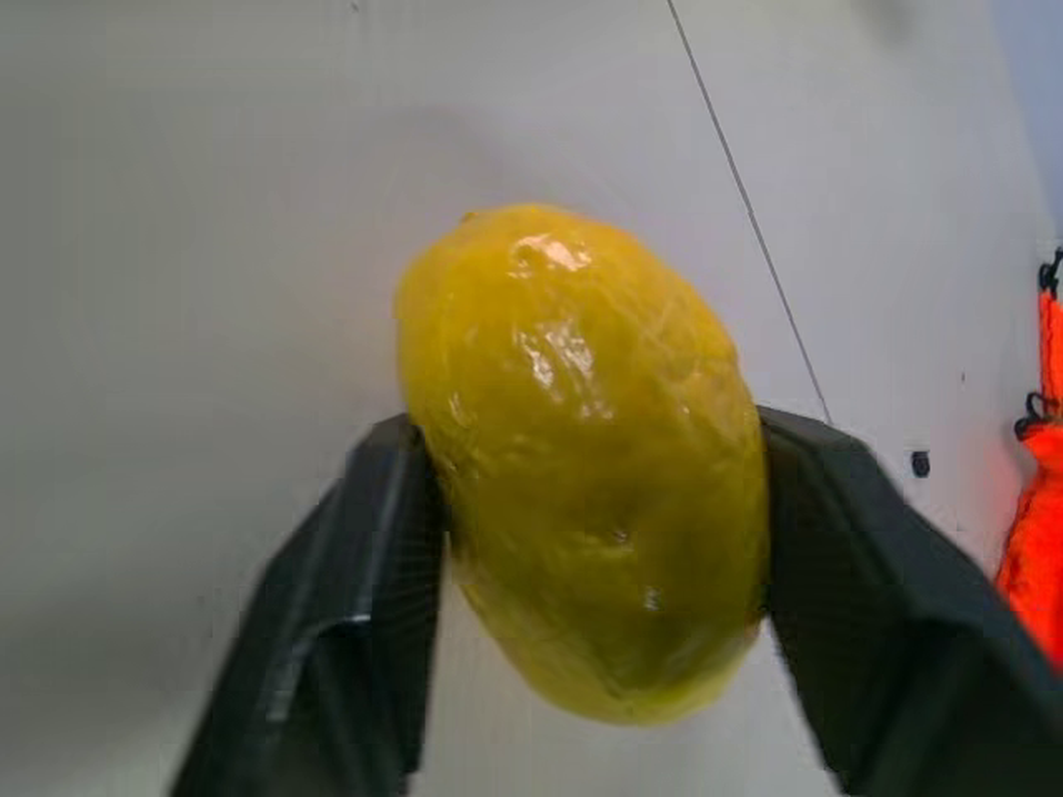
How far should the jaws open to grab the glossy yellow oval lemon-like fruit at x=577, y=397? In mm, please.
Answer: roughly 38 mm
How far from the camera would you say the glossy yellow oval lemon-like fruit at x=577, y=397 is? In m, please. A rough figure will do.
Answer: roughly 0.07 m
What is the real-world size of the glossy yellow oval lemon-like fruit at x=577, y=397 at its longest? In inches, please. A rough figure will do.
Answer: roughly 3 in
